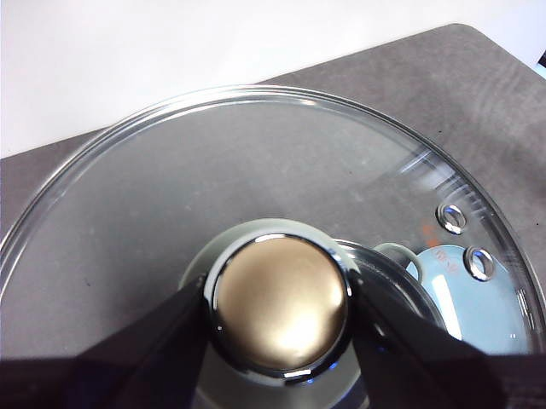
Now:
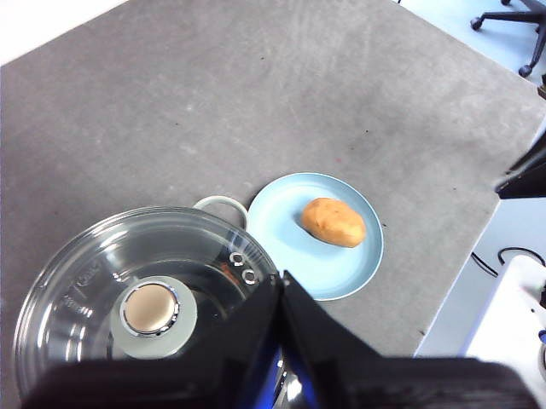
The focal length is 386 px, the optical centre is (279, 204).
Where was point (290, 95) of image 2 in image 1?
hidden
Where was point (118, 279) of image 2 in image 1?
hidden
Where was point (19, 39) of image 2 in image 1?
[241, 77]
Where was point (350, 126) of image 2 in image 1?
[517, 215]
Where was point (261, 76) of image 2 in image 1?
hidden
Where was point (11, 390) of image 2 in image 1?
hidden
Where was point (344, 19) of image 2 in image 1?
[523, 114]
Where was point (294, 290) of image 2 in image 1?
on the gripper
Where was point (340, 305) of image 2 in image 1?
hidden
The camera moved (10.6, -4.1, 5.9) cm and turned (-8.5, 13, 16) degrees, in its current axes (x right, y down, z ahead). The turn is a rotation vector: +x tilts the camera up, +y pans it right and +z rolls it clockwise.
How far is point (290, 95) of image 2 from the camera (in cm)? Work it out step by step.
In image 1: hidden, so can't triangulate
Depth ≈ 71.3 cm
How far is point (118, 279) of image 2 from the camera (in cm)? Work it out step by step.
In image 1: hidden, so can't triangulate
Depth ≈ 41.2 cm
